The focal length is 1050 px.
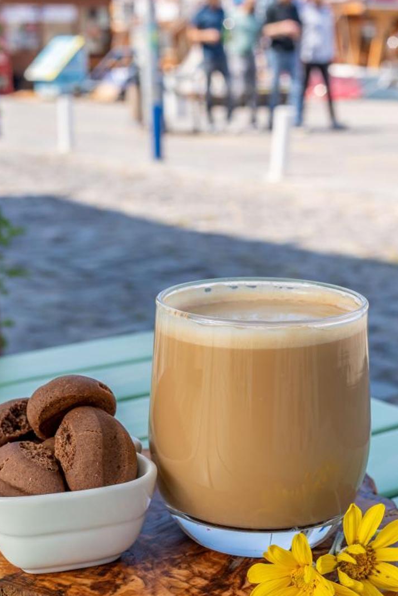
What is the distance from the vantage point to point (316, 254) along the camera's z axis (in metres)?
6.36

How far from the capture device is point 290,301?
3.06ft

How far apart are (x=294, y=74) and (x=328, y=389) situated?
11545 mm

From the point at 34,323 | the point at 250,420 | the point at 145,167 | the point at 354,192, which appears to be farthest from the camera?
the point at 145,167

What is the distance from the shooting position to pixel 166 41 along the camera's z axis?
2130 centimetres

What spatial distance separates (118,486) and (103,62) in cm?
2027

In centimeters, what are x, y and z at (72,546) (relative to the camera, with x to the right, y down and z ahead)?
(-10, 20, 82)

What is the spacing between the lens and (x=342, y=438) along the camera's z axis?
840 millimetres

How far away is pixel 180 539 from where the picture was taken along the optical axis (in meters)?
0.91

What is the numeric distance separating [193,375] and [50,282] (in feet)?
16.7

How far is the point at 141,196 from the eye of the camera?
27.8 ft

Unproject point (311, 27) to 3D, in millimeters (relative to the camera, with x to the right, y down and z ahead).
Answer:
(1263, -3007, 12051)

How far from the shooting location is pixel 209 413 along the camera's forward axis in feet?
2.71

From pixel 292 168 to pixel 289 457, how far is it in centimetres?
900

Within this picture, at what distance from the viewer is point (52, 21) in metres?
21.3

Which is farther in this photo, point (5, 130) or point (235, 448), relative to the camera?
point (5, 130)

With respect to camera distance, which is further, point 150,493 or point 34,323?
point 34,323

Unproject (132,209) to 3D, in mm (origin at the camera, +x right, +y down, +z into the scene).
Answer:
(-493, -655, 7951)

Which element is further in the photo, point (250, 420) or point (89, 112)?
point (89, 112)

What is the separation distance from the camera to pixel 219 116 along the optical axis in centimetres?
1512

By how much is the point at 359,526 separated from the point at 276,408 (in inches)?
4.4

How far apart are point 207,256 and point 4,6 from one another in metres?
15.1

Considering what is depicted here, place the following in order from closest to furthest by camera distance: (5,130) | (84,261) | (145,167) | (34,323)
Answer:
1. (34,323)
2. (84,261)
3. (145,167)
4. (5,130)
